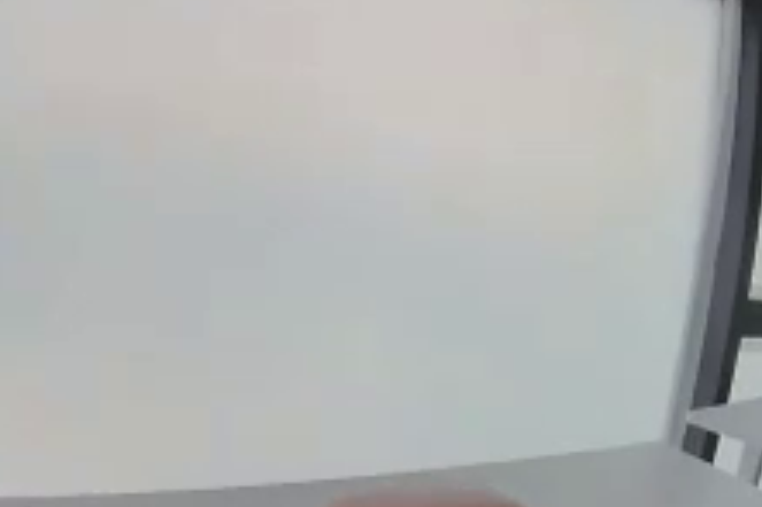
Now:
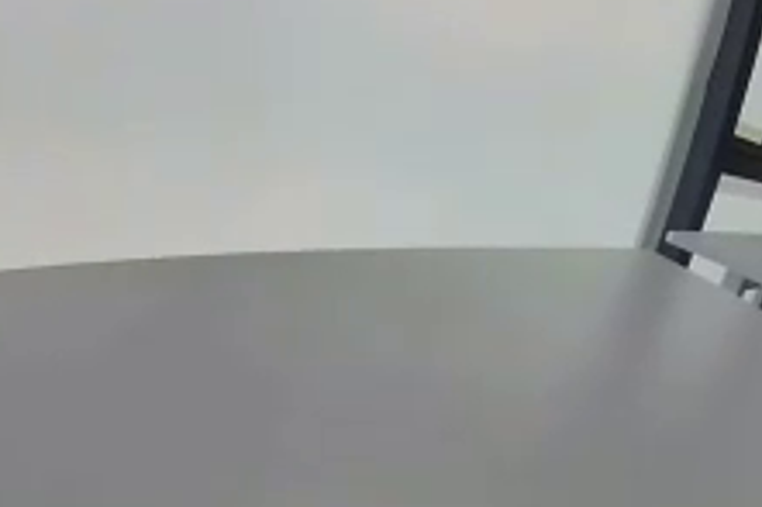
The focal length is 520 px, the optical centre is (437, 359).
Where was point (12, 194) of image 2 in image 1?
[96, 408]
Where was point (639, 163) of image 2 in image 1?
[660, 341]
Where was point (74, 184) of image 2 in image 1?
[150, 401]
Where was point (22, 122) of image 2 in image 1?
[106, 348]
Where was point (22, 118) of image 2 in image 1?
[107, 345]
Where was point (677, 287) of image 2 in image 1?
[695, 481]
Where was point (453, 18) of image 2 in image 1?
[475, 241]
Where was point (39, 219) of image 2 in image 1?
[119, 429]
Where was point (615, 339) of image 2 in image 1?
out of view
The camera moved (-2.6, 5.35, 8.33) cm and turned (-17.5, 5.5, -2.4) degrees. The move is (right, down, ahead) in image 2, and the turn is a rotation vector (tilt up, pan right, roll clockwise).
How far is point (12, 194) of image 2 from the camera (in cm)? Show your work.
Match in image 1: (96, 408)
Lens distortion: too large to triangulate
Depth by eye: about 51.5 cm
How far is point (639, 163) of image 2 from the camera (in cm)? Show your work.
Match in image 1: (660, 341)
Lens distortion: too large to triangulate
Depth by eye: about 111.7 cm
